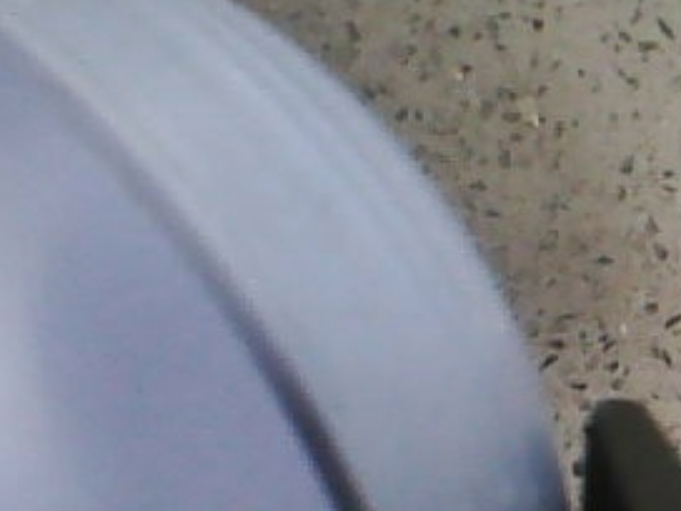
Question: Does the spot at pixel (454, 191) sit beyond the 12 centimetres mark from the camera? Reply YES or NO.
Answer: YES

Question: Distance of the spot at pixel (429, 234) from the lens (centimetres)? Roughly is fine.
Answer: ~9 centimetres

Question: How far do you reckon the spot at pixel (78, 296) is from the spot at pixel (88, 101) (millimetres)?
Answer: ~64 millimetres

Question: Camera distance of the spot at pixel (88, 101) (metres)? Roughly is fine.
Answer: ~0.07 metres

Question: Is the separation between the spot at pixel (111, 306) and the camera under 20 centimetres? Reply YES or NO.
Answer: YES

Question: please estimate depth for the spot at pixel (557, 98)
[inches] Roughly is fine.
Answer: ~8 inches

